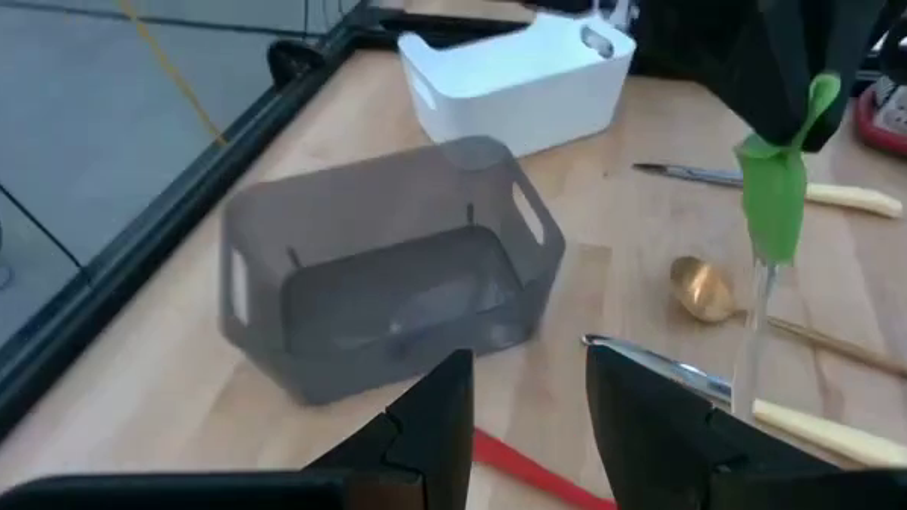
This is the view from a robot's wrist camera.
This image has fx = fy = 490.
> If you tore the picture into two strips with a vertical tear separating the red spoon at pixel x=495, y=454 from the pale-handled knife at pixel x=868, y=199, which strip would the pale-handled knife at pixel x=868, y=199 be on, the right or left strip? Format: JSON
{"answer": "right"}
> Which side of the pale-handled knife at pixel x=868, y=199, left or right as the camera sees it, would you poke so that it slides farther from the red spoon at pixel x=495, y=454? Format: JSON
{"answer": "left"}
